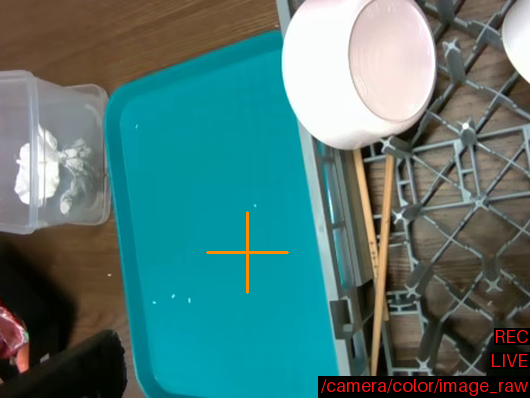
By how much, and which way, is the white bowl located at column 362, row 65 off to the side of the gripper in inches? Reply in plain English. Roughly 1.4 inches right for the white bowl located at column 362, row 65.
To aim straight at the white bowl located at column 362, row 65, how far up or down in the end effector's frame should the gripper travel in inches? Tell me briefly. Just 2.1 inches up.
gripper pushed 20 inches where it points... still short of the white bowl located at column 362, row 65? No.
